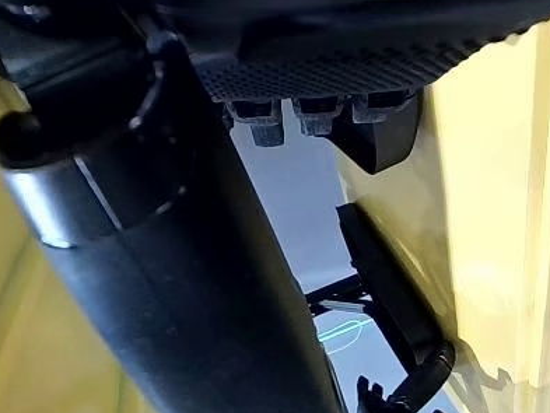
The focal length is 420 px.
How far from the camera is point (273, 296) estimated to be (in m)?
0.067

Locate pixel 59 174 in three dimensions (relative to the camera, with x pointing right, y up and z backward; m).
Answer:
(-0.025, 0.004, -0.050)

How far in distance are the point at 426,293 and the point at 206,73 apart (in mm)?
416

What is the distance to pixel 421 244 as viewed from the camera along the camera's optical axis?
37.6 centimetres

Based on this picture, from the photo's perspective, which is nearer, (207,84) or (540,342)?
(207,84)

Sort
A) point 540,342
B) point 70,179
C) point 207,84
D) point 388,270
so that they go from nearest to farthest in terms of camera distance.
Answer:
1. point 70,179
2. point 207,84
3. point 540,342
4. point 388,270

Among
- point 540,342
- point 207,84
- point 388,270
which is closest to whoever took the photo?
point 207,84

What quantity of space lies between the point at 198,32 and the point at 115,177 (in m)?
0.023

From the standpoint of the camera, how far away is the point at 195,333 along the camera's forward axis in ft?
0.201

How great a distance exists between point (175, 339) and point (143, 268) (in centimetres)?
1.2

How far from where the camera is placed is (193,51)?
2.47 inches

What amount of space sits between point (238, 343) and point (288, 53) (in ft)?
0.146

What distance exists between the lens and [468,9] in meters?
0.057

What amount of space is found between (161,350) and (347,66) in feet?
0.171

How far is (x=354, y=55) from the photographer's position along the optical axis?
6.6cm

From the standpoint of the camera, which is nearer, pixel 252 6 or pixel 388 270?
pixel 252 6

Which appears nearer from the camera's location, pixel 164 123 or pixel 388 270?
pixel 164 123

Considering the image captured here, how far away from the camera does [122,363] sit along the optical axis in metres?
0.063

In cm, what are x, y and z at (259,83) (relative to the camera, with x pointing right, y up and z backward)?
(-0.3, 2.1, -7.3)

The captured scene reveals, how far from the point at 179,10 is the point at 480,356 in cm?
49.8

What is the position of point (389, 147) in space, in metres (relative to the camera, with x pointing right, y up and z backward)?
(0.088, 0.044, -0.327)

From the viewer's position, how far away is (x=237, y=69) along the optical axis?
6.8 cm

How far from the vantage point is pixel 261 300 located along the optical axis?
0.065 m
